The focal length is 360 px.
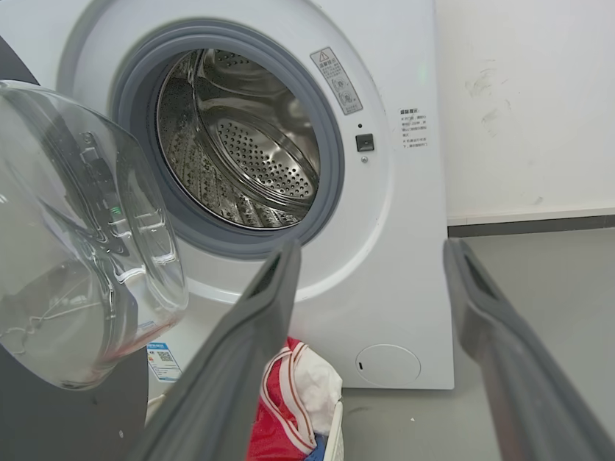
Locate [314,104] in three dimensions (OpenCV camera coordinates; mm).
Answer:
(9, -159, 459)

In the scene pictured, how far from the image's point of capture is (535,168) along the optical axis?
93.4cm

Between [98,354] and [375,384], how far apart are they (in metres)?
0.49

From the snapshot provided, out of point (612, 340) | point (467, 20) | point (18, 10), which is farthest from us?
point (467, 20)

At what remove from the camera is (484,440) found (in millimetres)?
548

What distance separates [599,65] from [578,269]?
510mm

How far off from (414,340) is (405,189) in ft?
0.88

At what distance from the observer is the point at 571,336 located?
67.2 cm

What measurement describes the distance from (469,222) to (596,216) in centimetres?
36.4

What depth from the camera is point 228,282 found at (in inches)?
25.28

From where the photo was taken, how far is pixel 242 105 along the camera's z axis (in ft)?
2.86

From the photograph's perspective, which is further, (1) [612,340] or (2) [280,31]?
(1) [612,340]

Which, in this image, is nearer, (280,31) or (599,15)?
(280,31)

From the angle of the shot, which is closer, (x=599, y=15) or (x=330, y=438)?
(x=330, y=438)

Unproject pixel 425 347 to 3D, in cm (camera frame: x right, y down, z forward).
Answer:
(19.5, 19.4, 58.3)

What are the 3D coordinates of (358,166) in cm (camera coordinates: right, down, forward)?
(6.8, -8.6, 48.3)

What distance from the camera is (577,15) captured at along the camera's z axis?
74.5 centimetres

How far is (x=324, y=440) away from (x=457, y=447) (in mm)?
215

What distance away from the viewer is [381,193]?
1.597ft

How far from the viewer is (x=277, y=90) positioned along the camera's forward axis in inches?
32.49

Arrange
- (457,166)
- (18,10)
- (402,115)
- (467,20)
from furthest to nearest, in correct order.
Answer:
(457,166) → (467,20) → (18,10) → (402,115)

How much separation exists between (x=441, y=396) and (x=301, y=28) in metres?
0.64

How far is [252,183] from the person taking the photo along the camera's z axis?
962 mm
